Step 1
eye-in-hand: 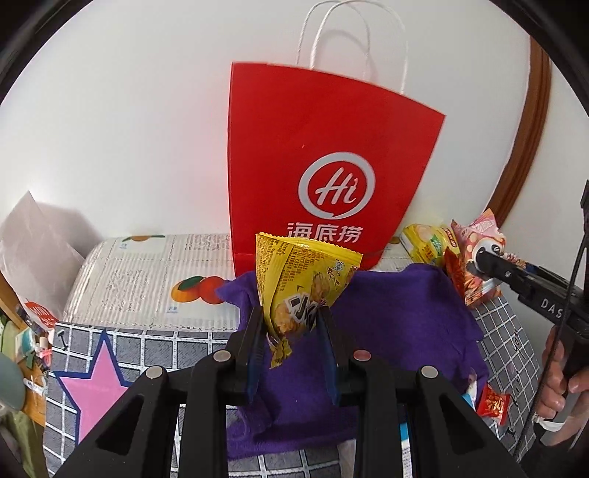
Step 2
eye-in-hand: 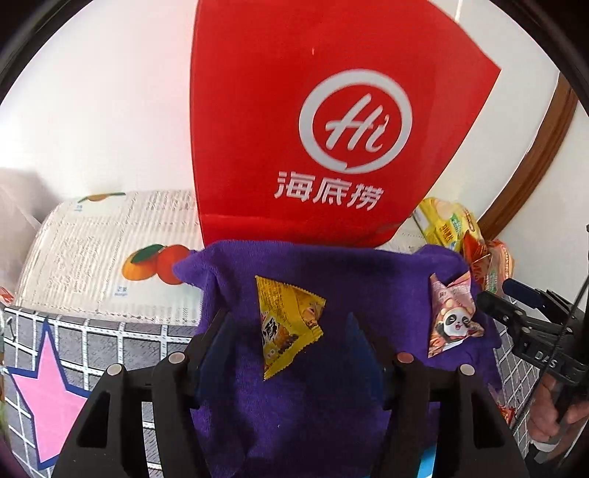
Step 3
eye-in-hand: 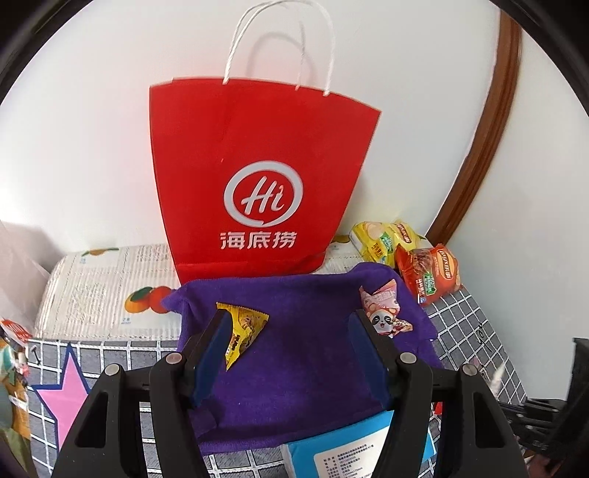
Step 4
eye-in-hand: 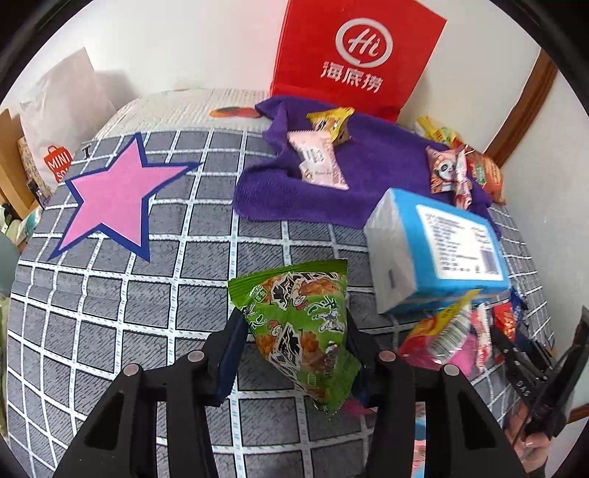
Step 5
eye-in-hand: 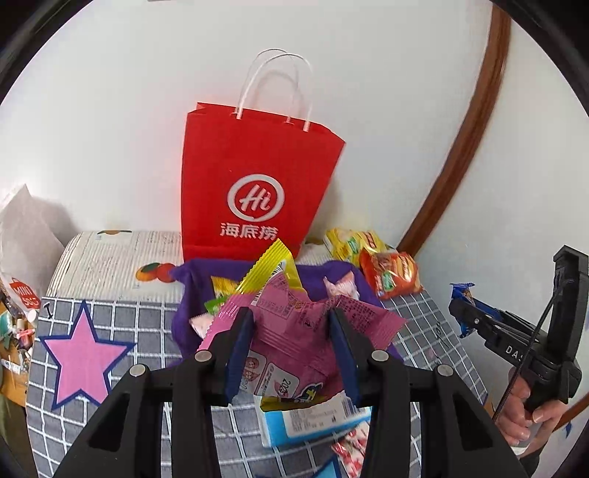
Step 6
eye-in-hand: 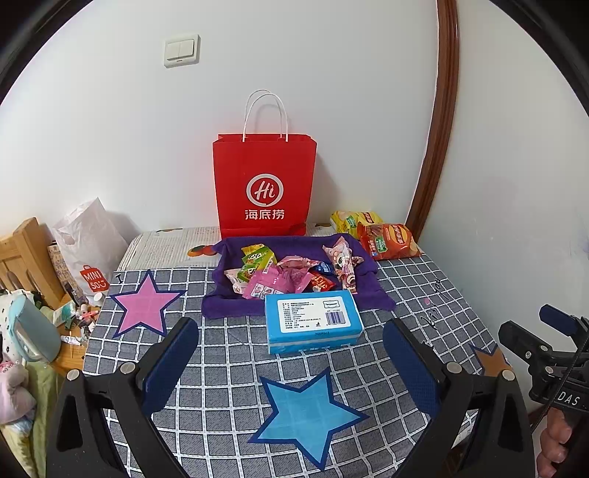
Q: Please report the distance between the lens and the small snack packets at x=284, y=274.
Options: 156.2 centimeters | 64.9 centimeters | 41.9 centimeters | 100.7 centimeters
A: 41.9 centimeters
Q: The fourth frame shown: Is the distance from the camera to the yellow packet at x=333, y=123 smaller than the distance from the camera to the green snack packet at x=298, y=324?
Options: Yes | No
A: No
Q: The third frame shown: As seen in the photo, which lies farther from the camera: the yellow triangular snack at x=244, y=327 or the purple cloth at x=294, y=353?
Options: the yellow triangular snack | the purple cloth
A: the purple cloth
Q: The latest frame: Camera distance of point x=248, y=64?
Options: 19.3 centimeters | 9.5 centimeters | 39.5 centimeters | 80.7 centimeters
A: 39.5 centimeters
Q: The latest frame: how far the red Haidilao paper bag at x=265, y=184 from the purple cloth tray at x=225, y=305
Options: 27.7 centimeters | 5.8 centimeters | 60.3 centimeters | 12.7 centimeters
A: 27.7 centimeters
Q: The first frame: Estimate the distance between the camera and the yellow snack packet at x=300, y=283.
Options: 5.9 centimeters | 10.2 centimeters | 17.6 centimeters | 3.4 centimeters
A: 10.2 centimeters
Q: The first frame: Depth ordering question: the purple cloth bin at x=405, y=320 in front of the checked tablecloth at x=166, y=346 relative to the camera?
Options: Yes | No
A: No
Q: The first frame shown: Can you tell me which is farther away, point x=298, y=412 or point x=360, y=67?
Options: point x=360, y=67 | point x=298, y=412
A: point x=360, y=67
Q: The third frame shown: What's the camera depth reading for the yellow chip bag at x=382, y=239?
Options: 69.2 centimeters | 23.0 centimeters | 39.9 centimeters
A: 39.9 centimeters
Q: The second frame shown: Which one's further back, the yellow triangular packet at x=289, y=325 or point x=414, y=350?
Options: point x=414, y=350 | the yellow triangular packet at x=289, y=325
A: point x=414, y=350
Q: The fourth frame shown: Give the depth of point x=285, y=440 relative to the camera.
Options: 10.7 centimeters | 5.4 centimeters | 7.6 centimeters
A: 10.7 centimeters
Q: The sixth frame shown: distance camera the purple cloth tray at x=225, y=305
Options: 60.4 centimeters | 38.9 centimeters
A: 38.9 centimeters
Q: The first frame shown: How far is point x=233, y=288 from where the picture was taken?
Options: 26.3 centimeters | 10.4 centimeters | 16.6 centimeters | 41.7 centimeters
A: 26.3 centimeters
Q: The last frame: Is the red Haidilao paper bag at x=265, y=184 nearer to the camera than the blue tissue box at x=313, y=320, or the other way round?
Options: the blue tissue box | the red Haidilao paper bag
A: the blue tissue box
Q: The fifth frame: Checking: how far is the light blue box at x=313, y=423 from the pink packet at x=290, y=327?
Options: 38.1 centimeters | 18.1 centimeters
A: 18.1 centimeters
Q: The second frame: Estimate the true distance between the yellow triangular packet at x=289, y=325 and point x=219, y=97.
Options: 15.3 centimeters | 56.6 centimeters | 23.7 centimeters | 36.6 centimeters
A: 15.3 centimeters
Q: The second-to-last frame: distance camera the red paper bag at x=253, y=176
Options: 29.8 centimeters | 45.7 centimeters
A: 29.8 centimeters
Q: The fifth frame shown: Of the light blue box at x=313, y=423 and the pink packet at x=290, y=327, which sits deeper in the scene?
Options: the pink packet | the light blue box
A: the light blue box
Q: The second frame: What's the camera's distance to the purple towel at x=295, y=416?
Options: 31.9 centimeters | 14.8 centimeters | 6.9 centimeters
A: 14.8 centimeters
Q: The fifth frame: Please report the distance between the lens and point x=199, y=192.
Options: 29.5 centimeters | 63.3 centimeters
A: 29.5 centimeters
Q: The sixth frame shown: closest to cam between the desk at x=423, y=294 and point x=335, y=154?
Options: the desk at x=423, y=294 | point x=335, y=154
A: the desk at x=423, y=294
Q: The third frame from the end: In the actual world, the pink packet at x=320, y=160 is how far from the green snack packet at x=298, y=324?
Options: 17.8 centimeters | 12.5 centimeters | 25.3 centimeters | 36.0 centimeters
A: 17.8 centimeters
